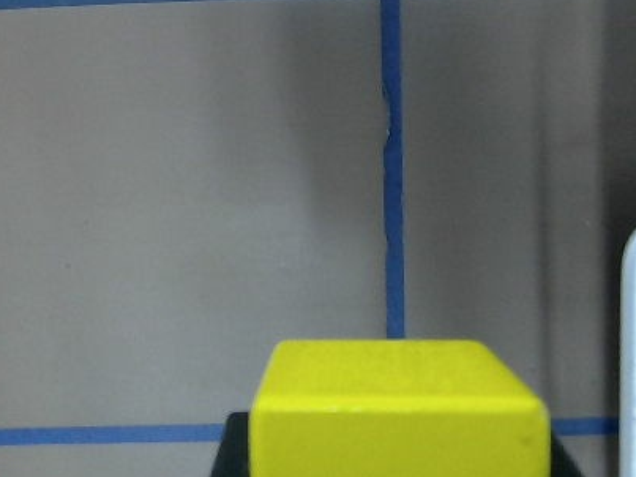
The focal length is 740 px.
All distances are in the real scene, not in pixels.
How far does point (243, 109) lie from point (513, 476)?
298 millimetres

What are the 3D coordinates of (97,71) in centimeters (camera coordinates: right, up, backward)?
(-11.8, 8.9, -39.1)

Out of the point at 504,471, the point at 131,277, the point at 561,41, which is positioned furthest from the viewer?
the point at 131,277

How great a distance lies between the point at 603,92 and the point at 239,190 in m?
0.20

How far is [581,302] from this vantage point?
0.40 meters

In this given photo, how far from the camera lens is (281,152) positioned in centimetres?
39.6

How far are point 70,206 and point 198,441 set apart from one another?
15.1 centimetres

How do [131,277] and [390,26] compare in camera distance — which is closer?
[390,26]

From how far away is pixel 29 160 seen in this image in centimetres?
40.1

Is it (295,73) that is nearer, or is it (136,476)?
(295,73)

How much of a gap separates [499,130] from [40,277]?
0.866ft

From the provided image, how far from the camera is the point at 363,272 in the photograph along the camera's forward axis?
0.41m

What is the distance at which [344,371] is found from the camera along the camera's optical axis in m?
0.14

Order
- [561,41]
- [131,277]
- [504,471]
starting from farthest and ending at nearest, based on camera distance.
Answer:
1. [131,277]
2. [561,41]
3. [504,471]

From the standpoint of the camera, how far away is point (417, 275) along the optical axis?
0.41 meters

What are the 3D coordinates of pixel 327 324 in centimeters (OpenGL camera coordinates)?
(0.5, -4.8, -41.2)

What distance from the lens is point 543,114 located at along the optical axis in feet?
1.27

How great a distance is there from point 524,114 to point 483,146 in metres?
0.03

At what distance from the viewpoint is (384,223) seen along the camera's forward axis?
401mm

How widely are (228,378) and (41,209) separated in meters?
0.14

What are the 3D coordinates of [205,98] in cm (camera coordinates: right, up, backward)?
(-6.0, 7.5, -39.3)

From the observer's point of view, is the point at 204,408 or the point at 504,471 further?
the point at 204,408

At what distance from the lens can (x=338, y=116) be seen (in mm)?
392
